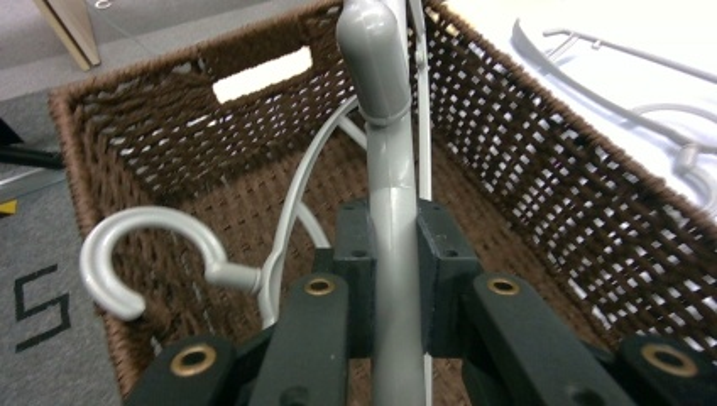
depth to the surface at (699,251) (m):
0.183
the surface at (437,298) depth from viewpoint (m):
0.080
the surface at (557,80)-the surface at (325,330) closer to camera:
surface at (325,330)
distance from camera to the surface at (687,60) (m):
0.424
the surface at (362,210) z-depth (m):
0.109
